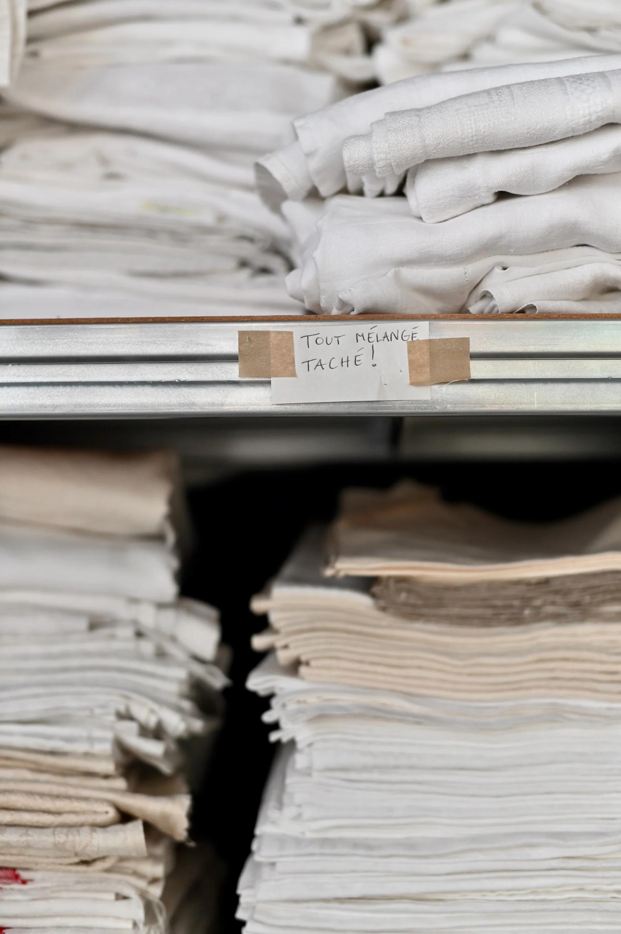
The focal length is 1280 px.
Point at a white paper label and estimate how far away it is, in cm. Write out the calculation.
Location: (352, 364)
Opposite edges: (272, 379), (427, 338)
Apparent span = sqrt((427 - 272)**2 + (379 - 338)**2) = 160 px
True span ~ 9.4 cm
Distance from the camera = focal length * true span / apparent span = 1280 * 9.4 / 160 = 75.2 cm
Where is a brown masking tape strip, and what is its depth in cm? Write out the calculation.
Location: (438, 360)
Opposite edges: (409, 366), (469, 355)
Apparent span = sqrt((469 - 409)**2 + (366 - 355)**2) = 61 px
True span ~ 3.5 cm
Distance from the camera = focal length * true span / apparent span = 1280 * 3.5 / 61 = 73.4 cm
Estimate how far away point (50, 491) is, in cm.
91.1
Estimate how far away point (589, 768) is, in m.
0.860
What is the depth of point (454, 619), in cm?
87.6
